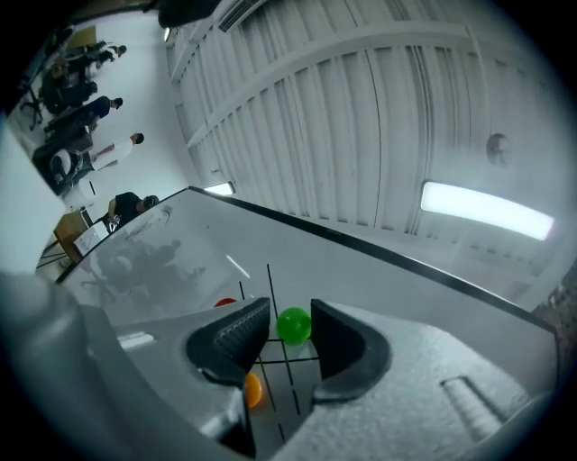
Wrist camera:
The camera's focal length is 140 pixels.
The spot at x=218, y=225 and the small green round magnet at x=293, y=326: distance? Answer: The actual distance between the spot at x=218, y=225 and the small green round magnet at x=293, y=326 is close to 0.208 m.
The spot at x=329, y=243 vs the small green round magnet at x=293, y=326: is the first one farther from the camera? (Y/N) Answer: Y.
Calculate the distance from the spot at x=295, y=282 to the spot at x=369, y=170. Answer: The distance from the spot at x=295, y=282 to the spot at x=369, y=170 is 1.326 m.
What distance separates the spot at x=380, y=213 from the camera? Answer: The spot at x=380, y=213 lies at roughly 1.228 m from the camera.
In this picture, how far from the camera is the spot at x=295, y=282? Answer: The camera is separated from the spot at x=295, y=282 by 0.144 m.
Who is nearer to the camera, the spot at x=349, y=185 or the spot at x=369, y=170? Answer: In this photo, of the spot at x=349, y=185 and the spot at x=369, y=170, the one closer to the camera is the spot at x=369, y=170.
Depth of the spot at x=218, y=225 from the viewer? Answer: The spot at x=218, y=225 has a depth from the camera of 0.232 m.
